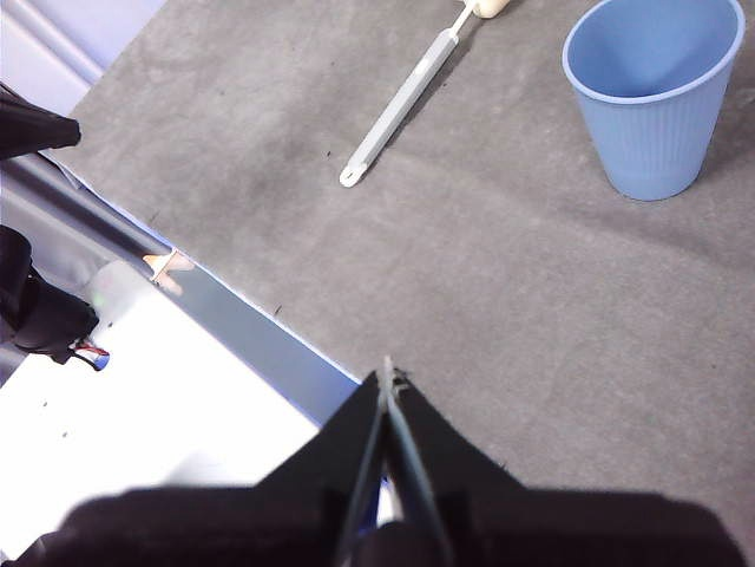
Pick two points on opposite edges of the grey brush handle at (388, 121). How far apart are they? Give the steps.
Physical size ≈ 16.8 cm
Edges: (343, 185), (453, 32)
Size in pixels = √((453 - 343)² + (185 - 32)²) = 188 px
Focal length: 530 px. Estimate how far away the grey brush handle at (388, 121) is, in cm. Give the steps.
Depth = focal length · physical size / size in pixels = 530 · 16.8 / 188 = 47.4 cm
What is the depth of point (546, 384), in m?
0.322
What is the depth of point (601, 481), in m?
0.289
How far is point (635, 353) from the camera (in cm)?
30.8
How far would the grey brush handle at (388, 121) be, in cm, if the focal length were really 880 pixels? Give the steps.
Depth = focal length · physical size / size in pixels = 880 · 16.8 / 188 = 78.6 cm
